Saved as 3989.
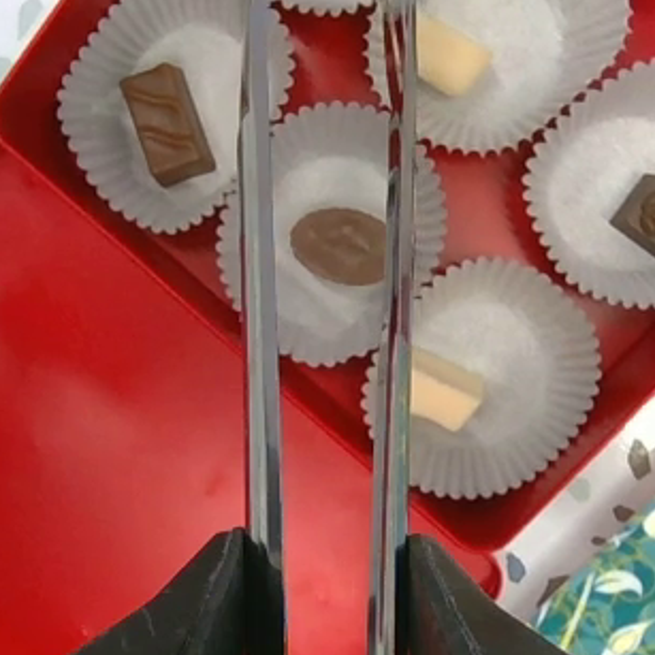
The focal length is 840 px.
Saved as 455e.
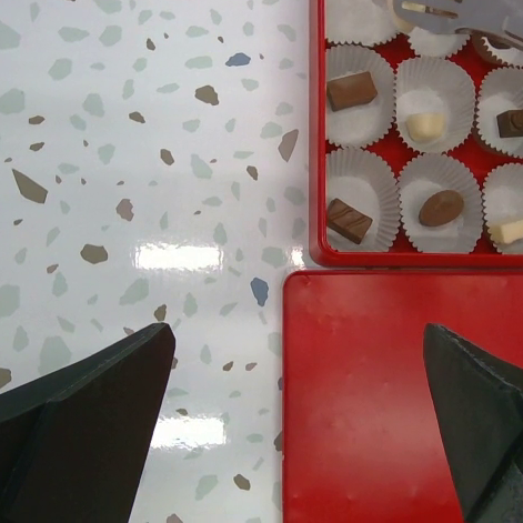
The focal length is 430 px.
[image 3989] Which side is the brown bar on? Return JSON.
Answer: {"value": "left"}
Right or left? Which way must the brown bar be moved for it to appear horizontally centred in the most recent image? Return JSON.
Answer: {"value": "left"}
